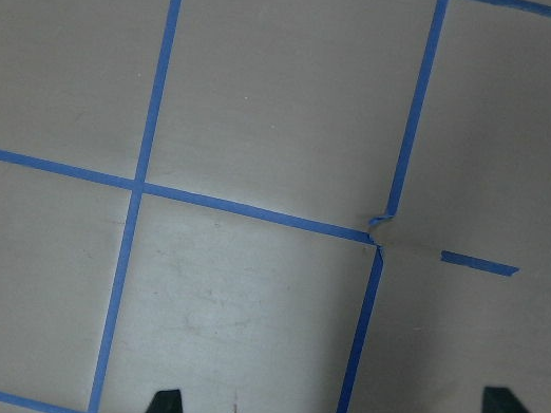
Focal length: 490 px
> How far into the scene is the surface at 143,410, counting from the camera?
0.492 m.
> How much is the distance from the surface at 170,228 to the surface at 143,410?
0.186 m.
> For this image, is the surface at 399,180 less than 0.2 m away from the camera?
No.
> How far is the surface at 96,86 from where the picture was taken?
0.478 m.
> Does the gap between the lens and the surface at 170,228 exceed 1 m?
No.
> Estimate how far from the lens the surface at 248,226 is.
0.472 m.
